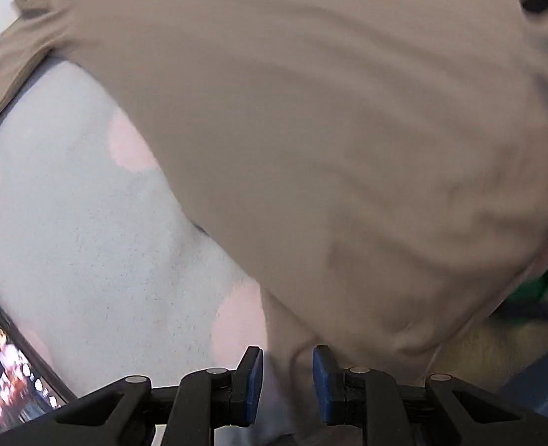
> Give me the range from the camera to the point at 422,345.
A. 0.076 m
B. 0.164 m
B. 0.164 m
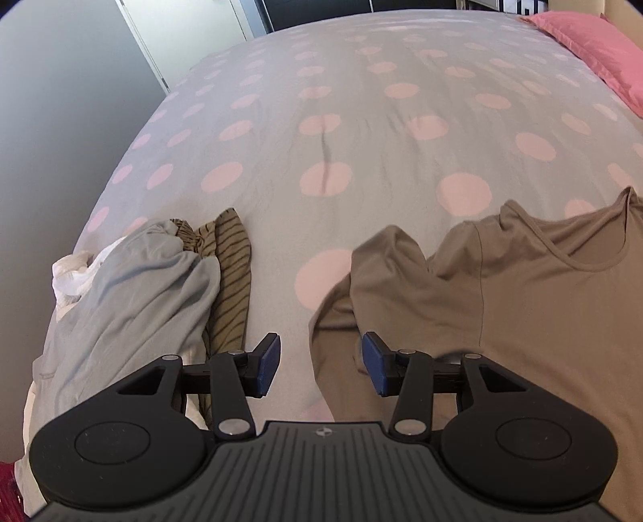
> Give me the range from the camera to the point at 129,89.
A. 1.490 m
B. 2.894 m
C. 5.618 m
A. 1.490 m
